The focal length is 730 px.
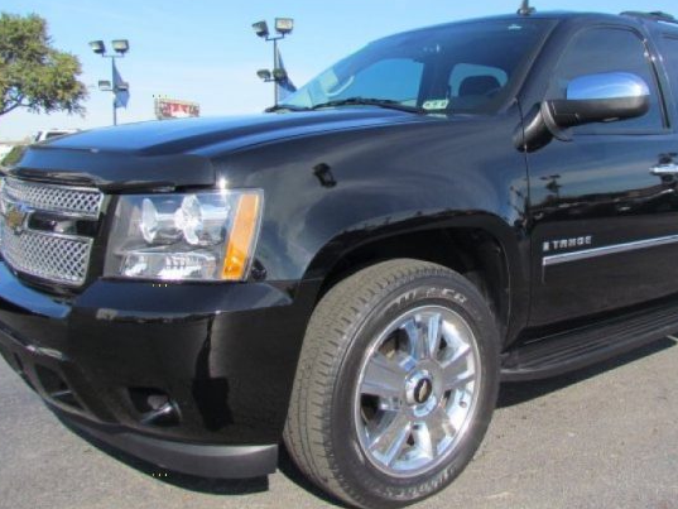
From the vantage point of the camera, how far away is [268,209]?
7.53 feet

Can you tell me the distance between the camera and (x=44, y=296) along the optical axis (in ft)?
8.48

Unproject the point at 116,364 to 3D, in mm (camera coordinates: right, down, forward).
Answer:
(-658, 325, 2278)

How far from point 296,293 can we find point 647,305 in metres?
2.25

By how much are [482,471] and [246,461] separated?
1104 mm

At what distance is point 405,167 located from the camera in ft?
8.49

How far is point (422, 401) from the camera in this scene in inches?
107

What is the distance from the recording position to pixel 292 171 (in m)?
2.36

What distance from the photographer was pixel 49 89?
1671 inches

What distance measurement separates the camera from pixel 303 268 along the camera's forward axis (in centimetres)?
232

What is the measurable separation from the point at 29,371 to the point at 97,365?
0.51 m

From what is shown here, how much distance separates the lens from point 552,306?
3.14 metres

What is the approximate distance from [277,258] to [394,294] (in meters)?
0.45

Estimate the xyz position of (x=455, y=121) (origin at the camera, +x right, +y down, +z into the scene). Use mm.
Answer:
(454, -519, 2825)

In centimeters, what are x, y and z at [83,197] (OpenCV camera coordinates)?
(-84, -19, 252)

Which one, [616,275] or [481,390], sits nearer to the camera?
[481,390]

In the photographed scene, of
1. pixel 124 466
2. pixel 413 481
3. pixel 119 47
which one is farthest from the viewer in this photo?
pixel 119 47

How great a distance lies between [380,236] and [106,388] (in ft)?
3.22

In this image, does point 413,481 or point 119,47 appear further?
point 119,47

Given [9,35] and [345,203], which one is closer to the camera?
[345,203]

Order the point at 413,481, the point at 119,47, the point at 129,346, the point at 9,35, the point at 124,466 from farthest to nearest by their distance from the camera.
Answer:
the point at 9,35, the point at 119,47, the point at 124,466, the point at 413,481, the point at 129,346

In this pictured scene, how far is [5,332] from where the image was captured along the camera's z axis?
8.93 feet

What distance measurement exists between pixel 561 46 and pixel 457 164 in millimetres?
1031
